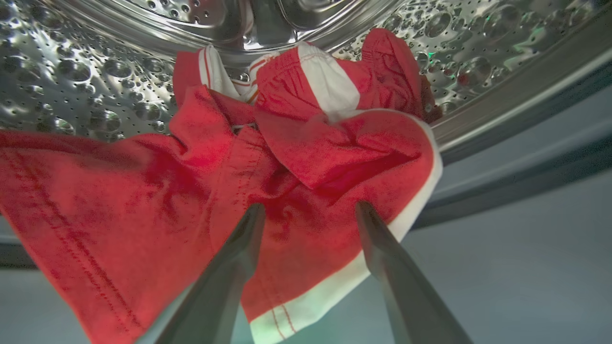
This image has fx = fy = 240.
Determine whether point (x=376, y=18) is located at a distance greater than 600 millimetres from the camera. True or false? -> False
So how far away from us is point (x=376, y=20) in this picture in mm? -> It's roughly 252 millimetres from the lens.
